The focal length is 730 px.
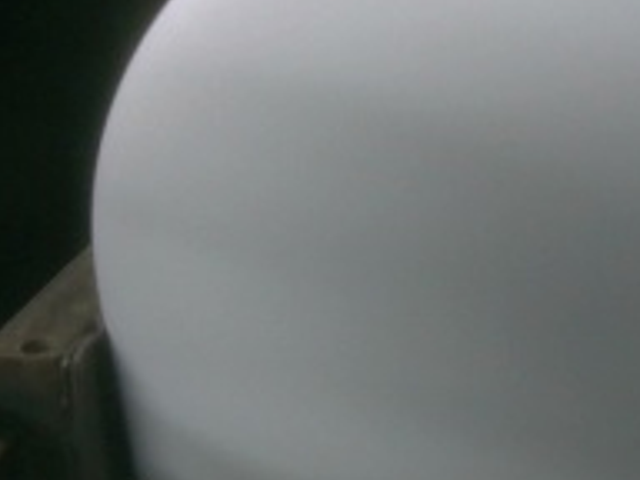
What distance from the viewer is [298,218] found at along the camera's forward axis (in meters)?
0.060

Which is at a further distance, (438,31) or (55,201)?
(55,201)

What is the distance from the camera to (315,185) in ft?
0.195

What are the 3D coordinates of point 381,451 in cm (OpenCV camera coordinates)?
(0.5, 1.8, 6.2)

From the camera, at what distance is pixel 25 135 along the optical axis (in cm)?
130.8

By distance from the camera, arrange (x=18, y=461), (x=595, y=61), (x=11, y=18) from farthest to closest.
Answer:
(x=11, y=18), (x=18, y=461), (x=595, y=61)

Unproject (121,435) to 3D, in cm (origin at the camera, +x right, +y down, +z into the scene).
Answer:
(-2.1, 2.1, 8.1)

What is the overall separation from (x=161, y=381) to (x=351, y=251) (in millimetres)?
25

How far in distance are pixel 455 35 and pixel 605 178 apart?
0.052 feet

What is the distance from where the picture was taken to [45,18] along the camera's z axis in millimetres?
1274

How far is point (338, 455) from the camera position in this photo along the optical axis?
0.063m

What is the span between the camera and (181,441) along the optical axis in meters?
0.072

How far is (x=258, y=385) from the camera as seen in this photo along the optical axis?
0.065 m

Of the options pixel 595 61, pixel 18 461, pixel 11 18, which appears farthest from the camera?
pixel 11 18

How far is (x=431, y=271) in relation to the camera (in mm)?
57

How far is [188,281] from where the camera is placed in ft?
0.220

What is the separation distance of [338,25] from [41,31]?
135.5cm

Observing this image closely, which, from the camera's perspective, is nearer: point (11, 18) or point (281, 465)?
point (281, 465)

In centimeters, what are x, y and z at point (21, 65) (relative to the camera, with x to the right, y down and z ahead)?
(-50.7, -30.1, 127.0)

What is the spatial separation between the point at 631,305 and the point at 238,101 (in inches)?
1.41

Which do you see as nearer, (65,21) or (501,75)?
(501,75)
